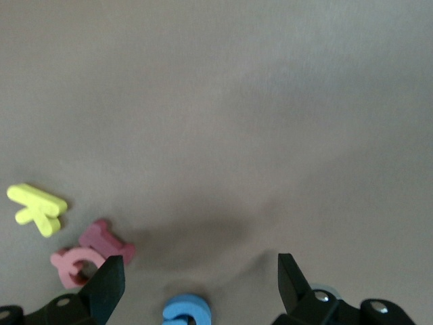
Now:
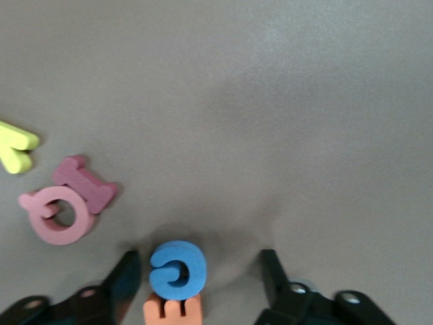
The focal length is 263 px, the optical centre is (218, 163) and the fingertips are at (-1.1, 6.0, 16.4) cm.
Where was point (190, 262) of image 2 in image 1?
[197, 316]
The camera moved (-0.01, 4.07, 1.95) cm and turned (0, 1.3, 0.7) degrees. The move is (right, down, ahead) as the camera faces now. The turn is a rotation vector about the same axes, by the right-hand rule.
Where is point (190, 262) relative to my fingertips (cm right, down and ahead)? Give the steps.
Same point in image 1: (197, 316)
Lens distortion: small
Corrected for the turn = (197, 316) rotated by (0, -1.3, -0.7) degrees = (193, 317)
Parallax in y = 317 - 262 = 55 px
Pixels from centre = 317 - 163 = 154 px
Depth = (focal length · move down - pixels from centre · move ahead) / parallax = (263 · 4.07 - 154 · 1.95) / 55 = (1070.41 - 300.3) / 55 = 770.11 / 55 = 14.0 cm
Right of the camera = (x - centre x) · depth / focal length = (190 - 218) · 14.0 / 263 = -1.5 cm
Down from the camera = (y - centre y) · depth / focal length = (262 - 163) · 14.0 / 263 = 5.3 cm
From the fingertips = (right, down, depth) - fingertips = (-1.5, 5.3, 14.0) - (-1.1, 6.0, 16.4) = (-0.4, -0.7, -2.4) cm
Between the fingers? yes
